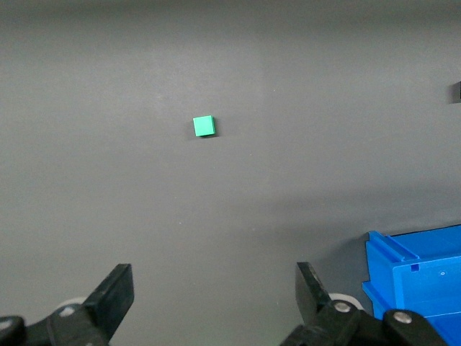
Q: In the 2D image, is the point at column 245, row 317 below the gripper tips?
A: Yes.
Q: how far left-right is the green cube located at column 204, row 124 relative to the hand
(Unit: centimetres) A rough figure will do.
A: 5 cm left.
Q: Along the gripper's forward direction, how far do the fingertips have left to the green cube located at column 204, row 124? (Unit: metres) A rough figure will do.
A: 0.39 m.
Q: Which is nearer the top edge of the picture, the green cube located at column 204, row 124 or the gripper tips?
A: The green cube located at column 204, row 124.
